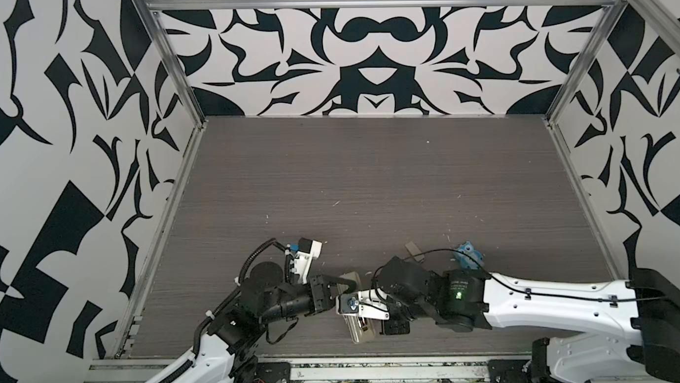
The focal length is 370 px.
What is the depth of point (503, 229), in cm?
97.6
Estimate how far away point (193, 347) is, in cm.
56.5
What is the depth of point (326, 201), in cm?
103.1
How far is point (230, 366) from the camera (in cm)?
58.3
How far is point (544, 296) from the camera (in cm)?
49.4
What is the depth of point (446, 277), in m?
0.60
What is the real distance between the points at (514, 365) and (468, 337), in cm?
10.1
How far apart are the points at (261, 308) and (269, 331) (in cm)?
9.1
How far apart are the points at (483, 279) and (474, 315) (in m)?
0.05
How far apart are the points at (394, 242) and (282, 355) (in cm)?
36.2
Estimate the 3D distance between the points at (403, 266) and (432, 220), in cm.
44.7
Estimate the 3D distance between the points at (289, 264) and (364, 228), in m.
0.30
